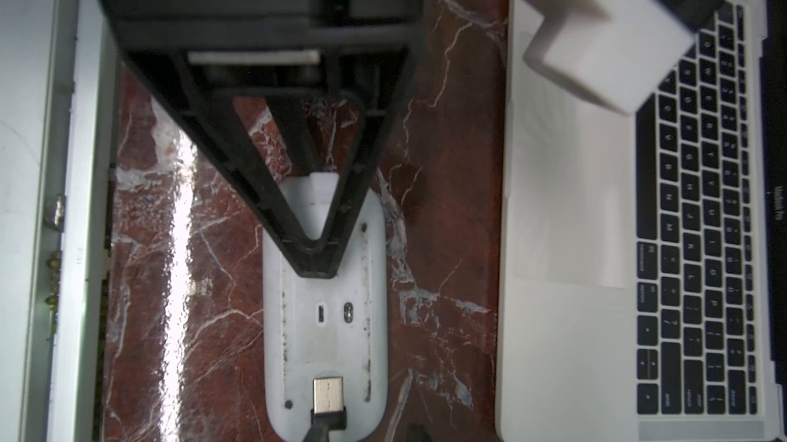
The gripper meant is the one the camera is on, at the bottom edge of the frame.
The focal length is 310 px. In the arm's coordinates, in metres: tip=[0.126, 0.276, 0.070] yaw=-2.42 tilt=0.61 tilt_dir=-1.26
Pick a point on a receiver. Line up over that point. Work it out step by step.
Receiver: pixel (319, 396)
Where the gripper would land: (345, 402)
Offset right in the picture ≈ -0.011 m
Offset up in the picture ≈ 0.003 m
Picture right, in the arm's axes = (cos(yaw), sin(yaw)) = (cos(-2.42), sin(-2.42)) = (-0.751, -0.661)
Picture up, in the arm's axes = (-sin(yaw), cos(yaw)) = (0.661, -0.751)
Move = offset right × picture right + offset up × picture up = -0.011 × (-0.751, -0.661) + 0.003 × (0.661, -0.751) = (0.010, 0.005) m
Goal = tip + move = (0.126, 0.276) + (0.010, 0.005) = (0.136, 0.281) m
Length of the move = √(0.010² + 0.005²) = 0.011 m
Lined up already (within 0.02 m)? 0.011 < 0.02, so yes
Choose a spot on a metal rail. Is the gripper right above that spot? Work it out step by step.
Metal rail: pixel (18, 279)
Where the gripper would land: (345, 402)
Offset right in the picture ≈ -0.132 m
Offset up in the picture ≈ 0.047 m
Picture right, in the arm's axes = (cos(yaw), sin(yaw)) = (cos(-2.42), sin(-2.42)) = (-0.751, -0.661)
Picture up, in the arm's axes = (-sin(yaw), cos(yaw)) = (0.661, -0.751)
Move = offset right × picture right + offset up × picture up = -0.132 × (-0.751, -0.661) + 0.047 × (0.661, -0.751) = (0.130, 0.052) m
Goal = tip + move = (0.126, 0.276) + (0.130, 0.052) = (0.256, 0.328) m
Length of the move = √(0.130² + 0.052²) = 0.140 m
Lined up (within 0.02 m)? 0.140 ≥ 0.02, so no
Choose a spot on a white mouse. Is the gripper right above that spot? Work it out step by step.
White mouse: pixel (324, 318)
Where the gripper would land: (345, 402)
Offset right in the picture ≈ -0.010 m
Offset up in the picture ≈ 0.033 m
Picture right, in the arm's axes = (cos(yaw), sin(yaw)) = (cos(-2.42), sin(-2.42)) = (-0.751, -0.661)
Picture up, in the arm's axes = (-sin(yaw), cos(yaw)) = (0.661, -0.751)
Move = offset right × picture right + offset up × picture up = -0.010 × (-0.751, -0.661) + 0.033 × (0.661, -0.751) = (0.029, -0.018) m
Goal = tip + move = (0.126, 0.276) + (0.029, -0.018) = (0.155, 0.258) m
Length of the move = √(0.029² + (-0.018)²) = 0.034 m
Lined up (within 0.02 m)? 0.034 ≥ 0.02, so no
